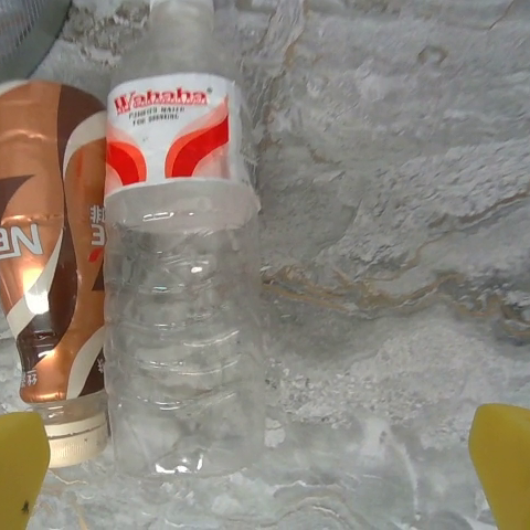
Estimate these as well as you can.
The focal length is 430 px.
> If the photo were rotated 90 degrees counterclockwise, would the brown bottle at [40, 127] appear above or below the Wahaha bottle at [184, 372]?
below
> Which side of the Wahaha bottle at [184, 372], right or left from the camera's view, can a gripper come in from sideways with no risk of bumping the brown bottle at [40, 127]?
right
